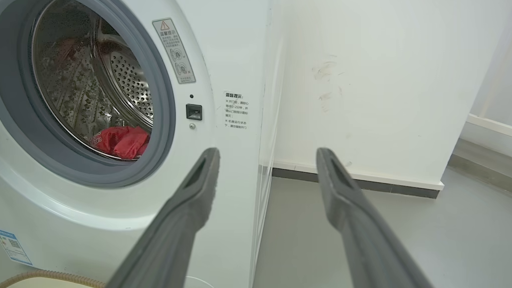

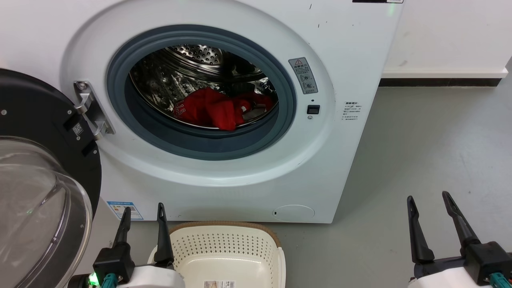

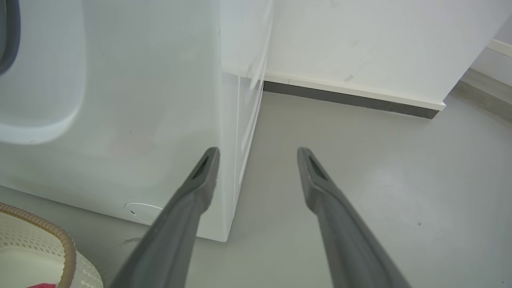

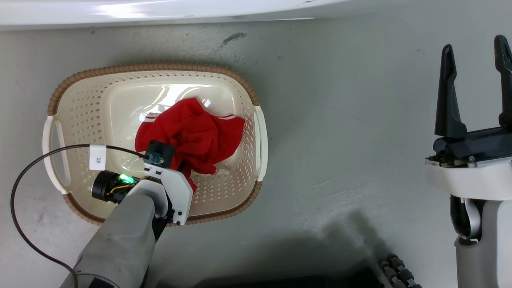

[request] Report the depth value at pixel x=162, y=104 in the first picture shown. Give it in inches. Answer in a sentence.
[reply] Pixel x=162, y=104 in the first picture shown lies at roughly 14.0 inches from the camera.
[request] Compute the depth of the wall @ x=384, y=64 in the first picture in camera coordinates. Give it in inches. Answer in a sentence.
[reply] The wall @ x=384, y=64 in the first picture appears at a camera distance of 31.8 inches.
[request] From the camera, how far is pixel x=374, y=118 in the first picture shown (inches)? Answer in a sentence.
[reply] Seen from the camera, pixel x=374, y=118 in the first picture shown lies at a depth of 35.0 inches.
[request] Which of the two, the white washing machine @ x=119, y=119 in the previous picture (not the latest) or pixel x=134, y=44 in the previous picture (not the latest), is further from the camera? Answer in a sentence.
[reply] Given the white washing machine @ x=119, y=119 in the previous picture (not the latest) and pixel x=134, y=44 in the previous picture (not the latest), the farther one from the lens is the white washing machine @ x=119, y=119 in the previous picture (not the latest).
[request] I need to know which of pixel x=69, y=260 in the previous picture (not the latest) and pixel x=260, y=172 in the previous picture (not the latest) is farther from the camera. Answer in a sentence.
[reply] Measured from the camera, the farther of pixel x=69, y=260 in the previous picture (not the latest) and pixel x=260, y=172 in the previous picture (not the latest) is pixel x=260, y=172 in the previous picture (not the latest).
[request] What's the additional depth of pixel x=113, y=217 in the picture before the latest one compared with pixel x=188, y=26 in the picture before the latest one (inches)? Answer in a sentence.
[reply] Pixel x=113, y=217 in the picture before the latest one is more remote from the camera than pixel x=188, y=26 in the picture before the latest one by 11.6 inches.
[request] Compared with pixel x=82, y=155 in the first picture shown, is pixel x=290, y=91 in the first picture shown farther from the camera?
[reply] yes
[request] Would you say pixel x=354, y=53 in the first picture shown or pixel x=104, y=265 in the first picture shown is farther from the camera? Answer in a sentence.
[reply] Comparing pixel x=354, y=53 in the first picture shown with pixel x=104, y=265 in the first picture shown, the object at greater depth is pixel x=354, y=53 in the first picture shown.
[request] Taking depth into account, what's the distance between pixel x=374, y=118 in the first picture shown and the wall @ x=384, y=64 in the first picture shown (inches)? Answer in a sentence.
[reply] distance from pixel x=374, y=118 in the first picture shown to the wall @ x=384, y=64 in the first picture shown is roughly 7.5 inches
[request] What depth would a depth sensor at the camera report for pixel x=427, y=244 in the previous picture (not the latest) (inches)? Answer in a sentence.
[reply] The distance from the camera to pixel x=427, y=244 in the previous picture (not the latest) is 16.8 inches.
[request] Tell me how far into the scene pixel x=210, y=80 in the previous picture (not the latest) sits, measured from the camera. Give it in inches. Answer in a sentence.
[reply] Along the camera's viewing axis, pixel x=210, y=80 in the previous picture (not the latest) is 5.0 inches out.
